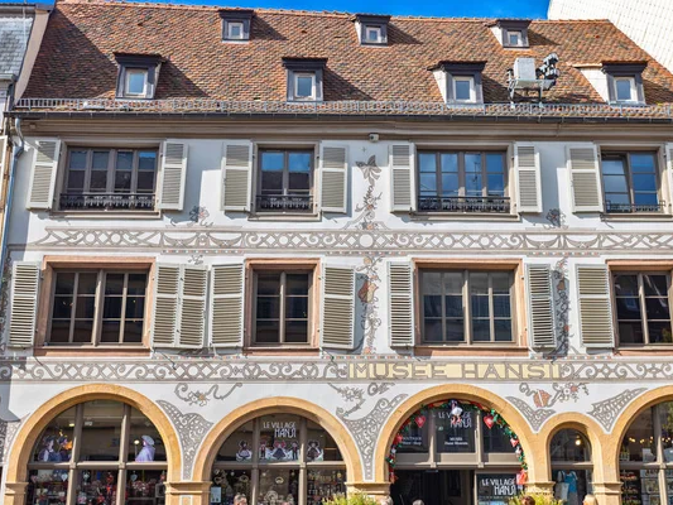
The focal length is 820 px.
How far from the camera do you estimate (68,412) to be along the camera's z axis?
16.1m

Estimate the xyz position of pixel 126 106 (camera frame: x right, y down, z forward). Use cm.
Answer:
(-446, -311, 1757)

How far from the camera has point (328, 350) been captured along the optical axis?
16.1m

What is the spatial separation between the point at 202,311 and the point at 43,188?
4.20 m

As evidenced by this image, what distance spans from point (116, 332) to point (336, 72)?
25.9ft

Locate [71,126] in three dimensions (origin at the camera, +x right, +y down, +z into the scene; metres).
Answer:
(-5.56, -2.64, 17.33)

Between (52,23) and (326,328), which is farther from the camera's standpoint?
(52,23)

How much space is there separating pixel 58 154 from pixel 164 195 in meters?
2.43

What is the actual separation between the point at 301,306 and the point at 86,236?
4.58m

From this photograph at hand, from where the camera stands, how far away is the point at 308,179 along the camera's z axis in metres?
17.4

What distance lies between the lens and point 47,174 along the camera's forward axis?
55.9 ft

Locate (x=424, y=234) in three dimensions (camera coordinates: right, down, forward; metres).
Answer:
(1.82, -0.38, 16.87)

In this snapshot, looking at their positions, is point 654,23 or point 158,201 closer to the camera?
point 158,201

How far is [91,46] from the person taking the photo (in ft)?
66.0

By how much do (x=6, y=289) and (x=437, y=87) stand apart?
10.3m

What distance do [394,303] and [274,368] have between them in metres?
2.68

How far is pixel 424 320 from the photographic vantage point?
1664 cm

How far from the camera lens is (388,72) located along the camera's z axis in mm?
19652

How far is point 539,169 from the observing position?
1720 cm

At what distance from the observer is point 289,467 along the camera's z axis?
1594 centimetres

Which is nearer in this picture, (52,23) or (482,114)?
(482,114)
